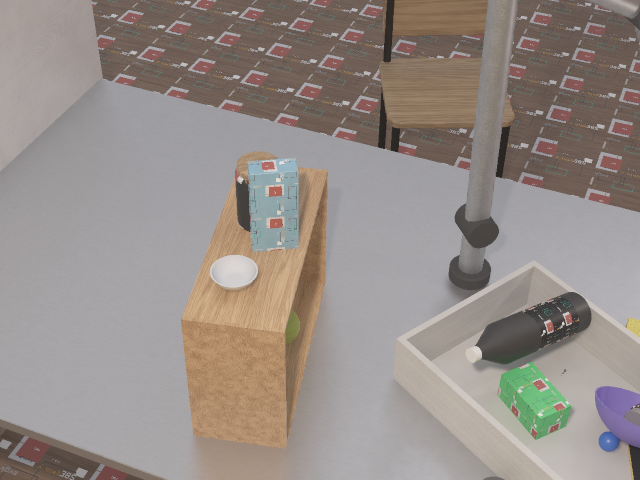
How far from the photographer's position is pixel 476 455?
2.02 m

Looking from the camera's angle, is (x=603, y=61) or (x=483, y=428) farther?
(x=603, y=61)

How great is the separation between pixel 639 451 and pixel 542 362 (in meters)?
0.28

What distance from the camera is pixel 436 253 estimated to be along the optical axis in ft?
8.10

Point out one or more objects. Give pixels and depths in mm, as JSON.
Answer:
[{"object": "bottle", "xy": [532, 329], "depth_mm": 2069}]

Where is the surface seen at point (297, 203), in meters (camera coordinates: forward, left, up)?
(1.909, 0.042, 0.068)

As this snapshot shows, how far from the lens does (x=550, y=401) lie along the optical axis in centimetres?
203.5

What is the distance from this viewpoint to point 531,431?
2.05 m

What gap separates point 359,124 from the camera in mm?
4283

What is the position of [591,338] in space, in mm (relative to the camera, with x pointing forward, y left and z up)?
(2202, -581, -211)

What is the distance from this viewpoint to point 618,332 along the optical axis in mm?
2125

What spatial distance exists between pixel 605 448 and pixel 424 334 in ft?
1.37

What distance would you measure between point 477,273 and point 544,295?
16.9 cm

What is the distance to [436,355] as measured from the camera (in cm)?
220.4

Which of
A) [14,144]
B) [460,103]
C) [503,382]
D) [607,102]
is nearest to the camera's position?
[503,382]

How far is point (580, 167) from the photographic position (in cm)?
407.5

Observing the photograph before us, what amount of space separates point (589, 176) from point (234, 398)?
97.34 inches

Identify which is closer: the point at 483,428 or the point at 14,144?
the point at 483,428
